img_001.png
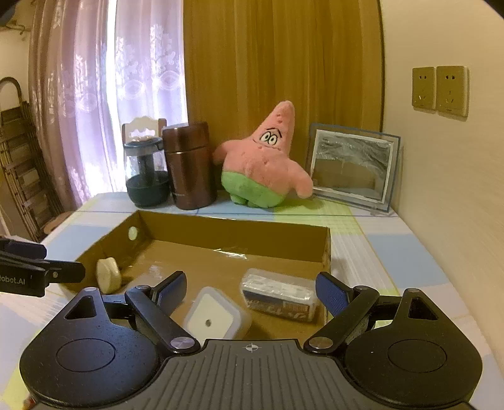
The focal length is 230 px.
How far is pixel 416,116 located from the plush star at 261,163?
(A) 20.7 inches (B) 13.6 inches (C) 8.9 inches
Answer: B
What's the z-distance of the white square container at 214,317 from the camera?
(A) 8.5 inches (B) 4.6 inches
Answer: A
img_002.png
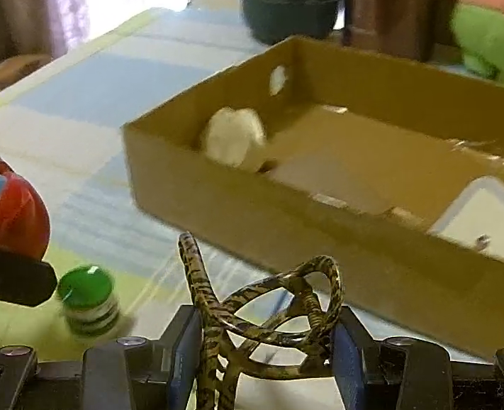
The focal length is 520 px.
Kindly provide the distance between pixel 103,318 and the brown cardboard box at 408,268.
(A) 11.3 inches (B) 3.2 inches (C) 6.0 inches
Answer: C
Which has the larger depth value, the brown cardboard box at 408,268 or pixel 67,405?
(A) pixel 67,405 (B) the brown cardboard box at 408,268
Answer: B
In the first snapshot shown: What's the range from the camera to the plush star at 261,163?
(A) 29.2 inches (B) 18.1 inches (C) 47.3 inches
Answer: B
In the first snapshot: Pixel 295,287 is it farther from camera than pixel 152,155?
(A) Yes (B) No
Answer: B
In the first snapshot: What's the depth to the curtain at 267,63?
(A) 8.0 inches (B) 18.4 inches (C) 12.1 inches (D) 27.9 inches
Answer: B
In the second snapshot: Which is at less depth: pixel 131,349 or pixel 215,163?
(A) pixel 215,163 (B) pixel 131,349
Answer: B
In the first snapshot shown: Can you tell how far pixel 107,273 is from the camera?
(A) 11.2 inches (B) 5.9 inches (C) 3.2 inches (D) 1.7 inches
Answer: A
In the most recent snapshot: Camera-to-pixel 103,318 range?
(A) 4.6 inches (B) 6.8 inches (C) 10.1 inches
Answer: C
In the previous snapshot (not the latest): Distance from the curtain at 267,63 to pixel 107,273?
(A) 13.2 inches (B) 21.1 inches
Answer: B
